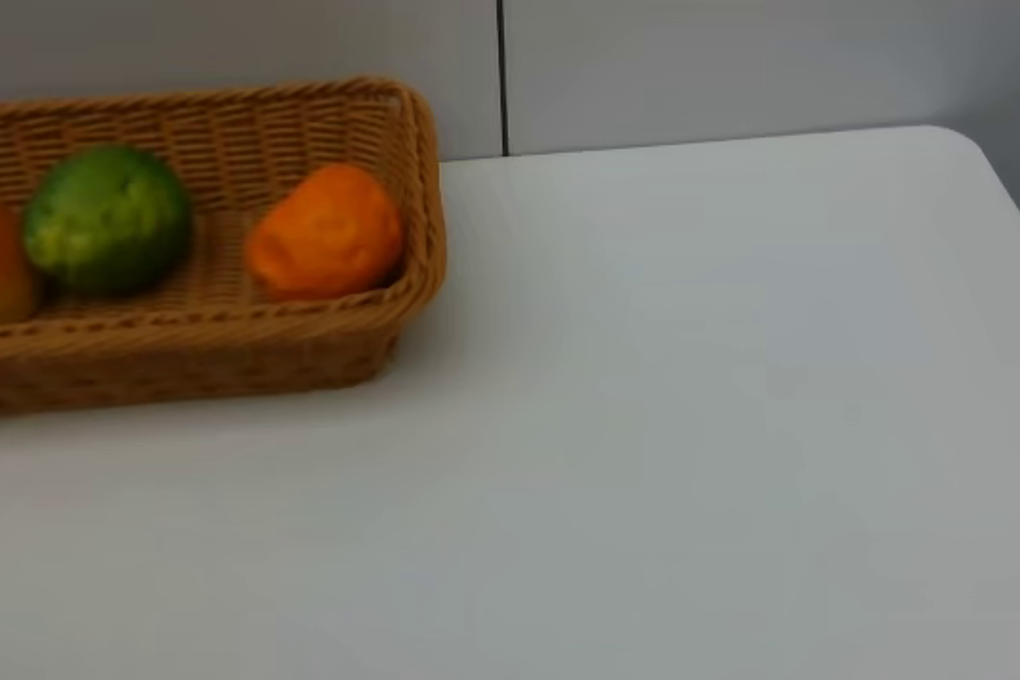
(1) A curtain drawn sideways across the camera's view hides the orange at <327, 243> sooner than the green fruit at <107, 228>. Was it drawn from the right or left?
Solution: right
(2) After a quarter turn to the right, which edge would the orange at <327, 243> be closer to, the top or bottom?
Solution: top
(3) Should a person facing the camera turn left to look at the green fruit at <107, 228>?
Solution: no
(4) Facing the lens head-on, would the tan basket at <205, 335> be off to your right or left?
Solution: right
